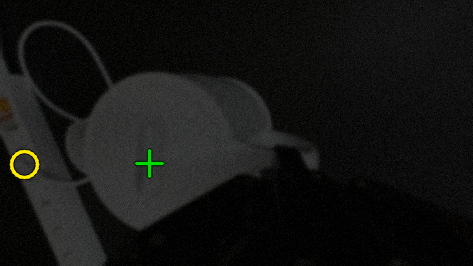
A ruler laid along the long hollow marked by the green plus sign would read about 6.0 cm.
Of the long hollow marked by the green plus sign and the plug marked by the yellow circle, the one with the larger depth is the plug.
